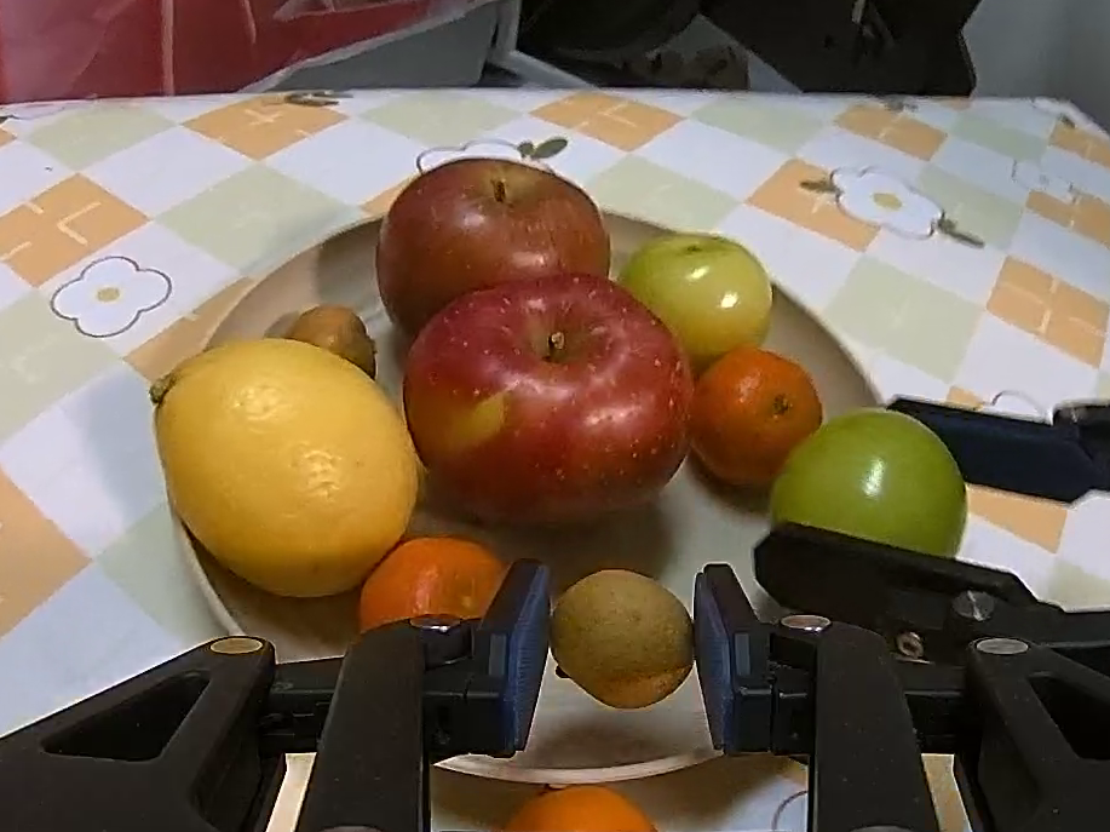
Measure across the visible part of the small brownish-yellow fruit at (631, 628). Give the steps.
Real size ~ 2.2 cm
Edge pixels: (577, 683), (669, 591)
Apparent size = sqrt((669 - 577)**2 + (683 - 591)**2) = 130 px
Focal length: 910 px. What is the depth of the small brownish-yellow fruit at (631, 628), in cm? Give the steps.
Distance from the camera = focal length * real size / apparent size = 910 * 2.2 / 130 = 15.4 cm
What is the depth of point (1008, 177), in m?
0.44
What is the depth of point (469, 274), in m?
0.23
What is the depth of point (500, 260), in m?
0.23
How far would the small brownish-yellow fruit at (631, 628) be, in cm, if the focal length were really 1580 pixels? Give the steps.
Distance from the camera = focal length * real size / apparent size = 1580 * 2.2 / 130 = 26.7 cm
